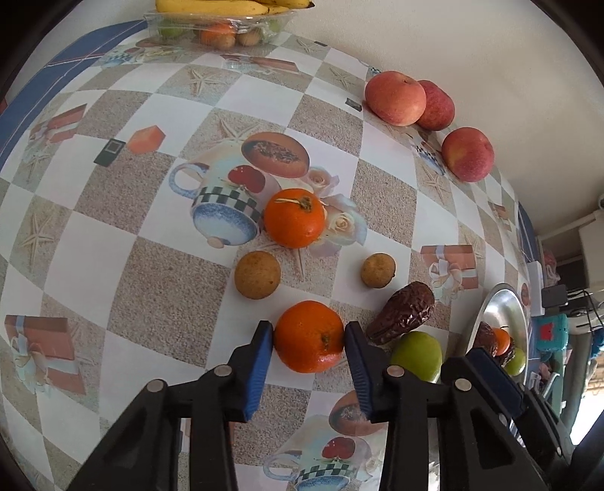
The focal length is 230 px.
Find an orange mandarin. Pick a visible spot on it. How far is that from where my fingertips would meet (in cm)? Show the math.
Where the fingertips would meet: pixel (305, 326), depth ≈ 13.1 cm
Orange mandarin: pixel (308, 336), depth ≈ 10.8 cm
Forward = object depth - fingertip depth = 10.8 - 13.1 = -2.3 cm
Right of the fingertips ≈ 0.1 cm
Down from the fingertips ≈ -0.1 cm
Distance = √(forward² + right² + down²) = √((-2.3)² + 0.1² + (-0.1)²) = 2.3 cm
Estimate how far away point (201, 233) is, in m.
0.130
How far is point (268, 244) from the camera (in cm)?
14.4
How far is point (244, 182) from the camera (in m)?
0.146
